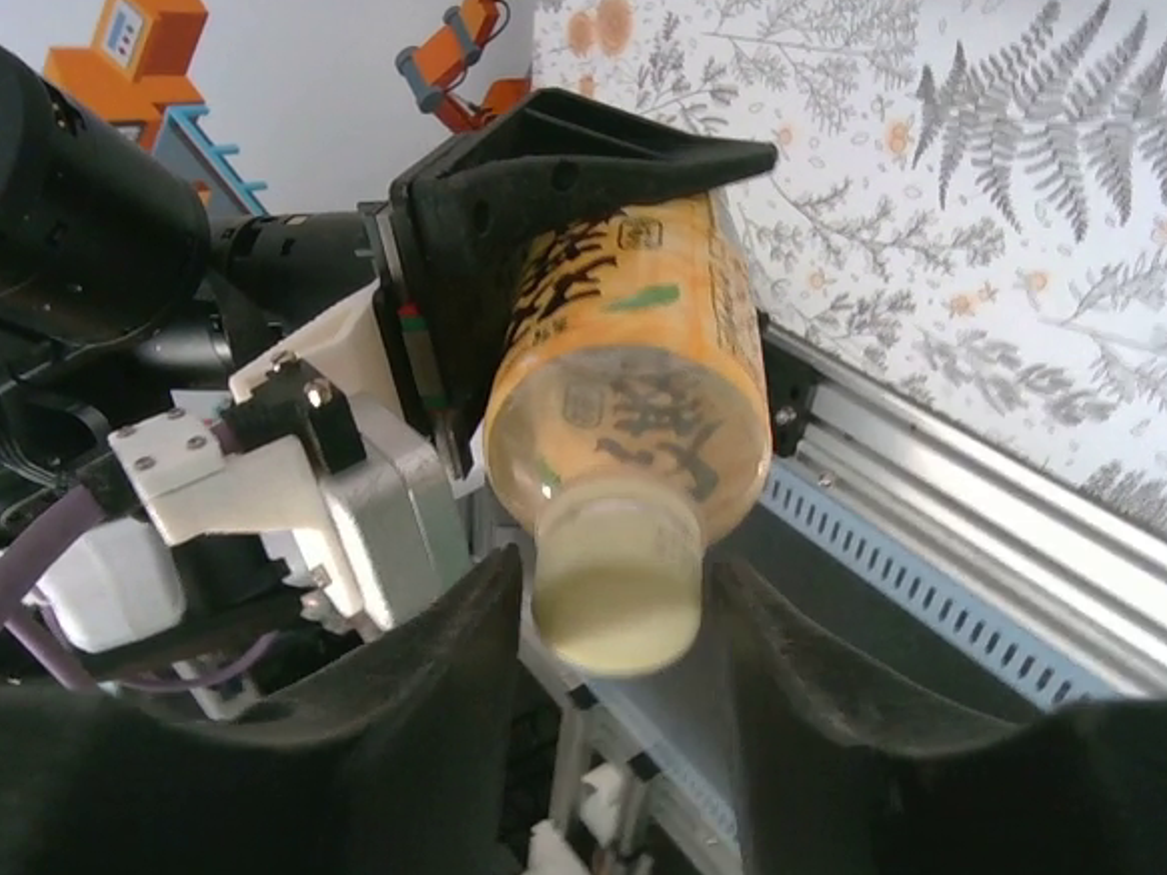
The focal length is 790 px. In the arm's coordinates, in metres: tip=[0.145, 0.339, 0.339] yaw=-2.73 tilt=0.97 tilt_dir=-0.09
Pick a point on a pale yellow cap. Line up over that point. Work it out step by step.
Pale yellow cap: pixel (617, 577)
Where the gripper would land: (725, 517)
Error right in the picture ≈ 0.014 m, ignoring height (the point only appears left of the landing spot because of the viewpoint)
Error up in the picture ≈ 0.010 m, ignoring height (the point only appears below the landing spot because of the viewpoint)
Picture right, in the arm's axes = (cos(yaw), sin(yaw)) = (cos(-2.73), sin(-2.73)) = (-0.916, -0.400)
Picture up, in the arm's axes = (-sin(yaw), cos(yaw)) = (0.400, -0.916)
Move = error right × picture right + error up × picture up = 0.014 × (-0.916, -0.400) + 0.010 × (0.400, -0.916) = (-0.009, -0.015) m
Target = tip + move = (0.145, 0.339) + (-0.009, -0.015) = (0.136, 0.324) m
Distance to move = √((-0.009)² + (-0.015)²) = 0.017 m
Lined up already (within 0.02 m)? 0.017 < 0.02, so yes
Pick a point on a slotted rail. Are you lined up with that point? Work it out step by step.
Slotted rail: pixel (981, 527)
Where the gripper would land: (725, 517)
Error right in the picture ≈ -0.082 m, ignoring height (the point only appears right of the landing spot because of the viewpoint)
Error up in the picture ≈ -0.151 m
Picture right, in the arm's axes = (cos(yaw), sin(yaw)) = (cos(-2.73), sin(-2.73)) = (-0.916, -0.400)
Picture up, in the arm's axes = (-sin(yaw), cos(yaw)) = (0.400, -0.916)
Move = error right × picture right + error up × picture up = -0.082 × (-0.916, -0.400) + (-0.151) × (0.400, -0.916) = (0.015, 0.171) m
Target = tip + move = (0.145, 0.339) + (0.015, 0.171) = (0.160, 0.510) m
Distance to move = √(0.015² + 0.171²) = 0.172 m
Lined up (within 0.02 m)? 0.172 ≥ 0.02, so no
